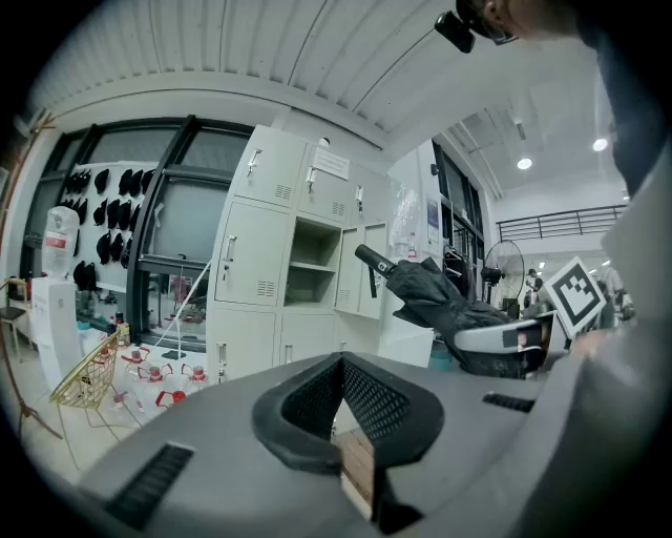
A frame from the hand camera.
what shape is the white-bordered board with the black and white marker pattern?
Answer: square, tilted like a diamond
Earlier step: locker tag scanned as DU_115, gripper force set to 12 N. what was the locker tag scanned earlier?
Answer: The locker tag was scanned as DU_115.
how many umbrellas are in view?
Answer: There's one umbrella.
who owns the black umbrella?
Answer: Can't tell who owns it from the photo.
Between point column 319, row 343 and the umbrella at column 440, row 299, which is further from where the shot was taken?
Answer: point column 319, row 343
